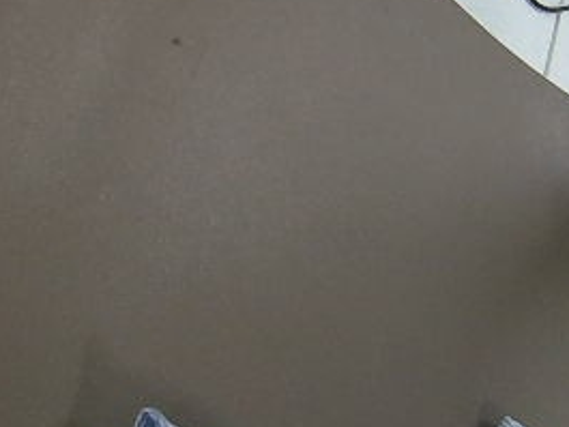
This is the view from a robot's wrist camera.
Along the camera's viewing axis, the point at (174, 13) is 0.366 m out.
From where the picture was taken, the point at (557, 425) is about 0.452 m away.
The camera is separated from the point at (308, 33) by 0.407 m.
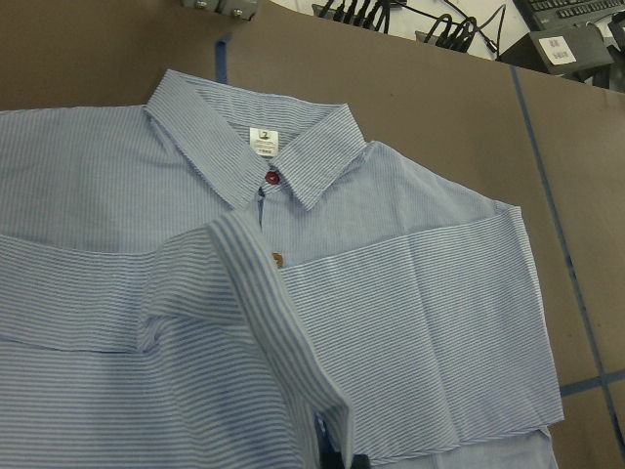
Along the camera's viewing axis, the point at (49, 185) is 0.297 m out.
From where the picture was taken, the point at (11, 338) is about 0.257 m away.
The camera is separated from the point at (336, 192) by 0.400 m.
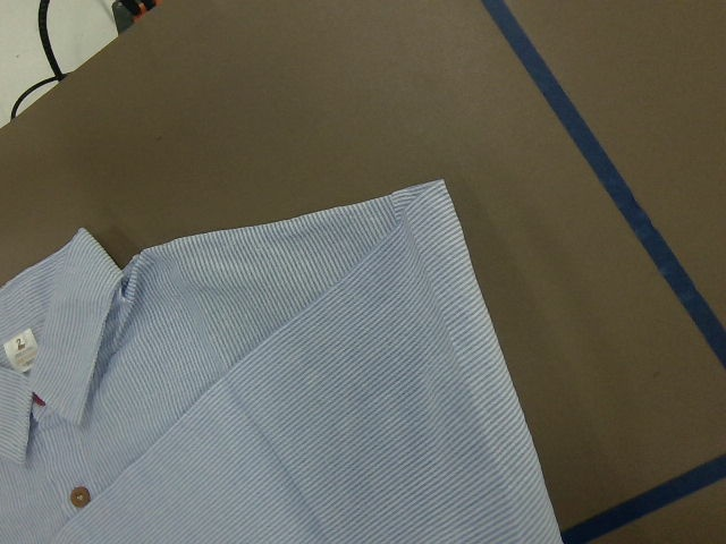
Along the camera's viewing axis, the point at (408, 229) is 0.283 m out.
From where the picture was taken, the point at (241, 201) is about 0.323 m away.
The camera is separated from the point at (577, 460) by 0.269 m.
